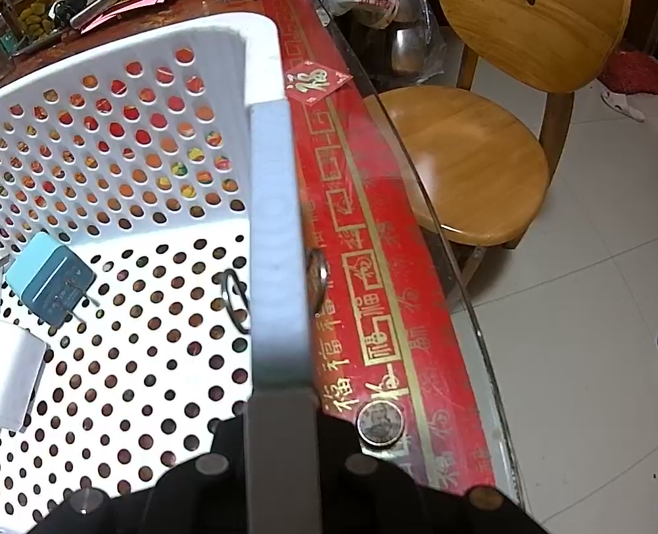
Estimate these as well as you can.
How much distance separates the camera from the surface at (353,32)? I need it in centimeters. Tell me briefly.
Approximately 79.7 cm.
Tell me how far into the scene the surface at (287,402) sits, measured from the camera. I need it in centimeters. Answer in a sentence.
The depth is 6.1 cm.
Can you see whether the surface at (323,368) or the surface at (288,188) is farther from the camera? Tell me briefly.
The surface at (323,368), by depth.
distance from camera to the surface at (515,211)? I need it in centimeters. Tell me briefly.
69.1 cm from the camera.
